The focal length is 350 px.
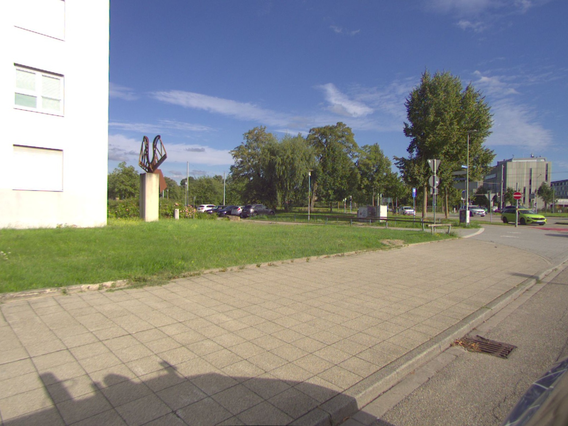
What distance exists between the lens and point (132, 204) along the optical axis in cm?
2371

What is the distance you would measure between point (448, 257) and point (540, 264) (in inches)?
86.2

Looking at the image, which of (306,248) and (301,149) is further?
(301,149)

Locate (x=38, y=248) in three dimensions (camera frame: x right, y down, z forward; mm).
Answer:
(-5306, 745, 7292)

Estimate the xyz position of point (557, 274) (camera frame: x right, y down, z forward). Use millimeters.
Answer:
(6182, 1352, 8439)

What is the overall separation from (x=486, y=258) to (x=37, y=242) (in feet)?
38.8

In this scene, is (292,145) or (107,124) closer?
(107,124)

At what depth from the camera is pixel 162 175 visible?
17810mm

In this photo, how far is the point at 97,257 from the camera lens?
6.90 metres

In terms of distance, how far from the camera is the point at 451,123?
27.6 meters

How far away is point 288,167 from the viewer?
45937 millimetres

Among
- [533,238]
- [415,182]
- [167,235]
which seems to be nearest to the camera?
[167,235]

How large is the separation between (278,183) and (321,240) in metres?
36.9

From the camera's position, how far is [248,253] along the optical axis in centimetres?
818

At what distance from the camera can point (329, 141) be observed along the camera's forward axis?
47693mm

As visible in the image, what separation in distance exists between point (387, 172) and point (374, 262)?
50.2 metres

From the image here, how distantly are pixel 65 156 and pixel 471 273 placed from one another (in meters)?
13.5

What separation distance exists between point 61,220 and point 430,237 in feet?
47.5

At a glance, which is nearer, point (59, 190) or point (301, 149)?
point (59, 190)

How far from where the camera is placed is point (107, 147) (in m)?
13.8

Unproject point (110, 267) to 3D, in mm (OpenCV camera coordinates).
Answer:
(-3132, 951, 6170)

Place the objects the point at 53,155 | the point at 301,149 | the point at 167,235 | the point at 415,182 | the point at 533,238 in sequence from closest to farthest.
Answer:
1. the point at 167,235
2. the point at 53,155
3. the point at 533,238
4. the point at 415,182
5. the point at 301,149

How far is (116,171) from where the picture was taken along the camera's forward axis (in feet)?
129
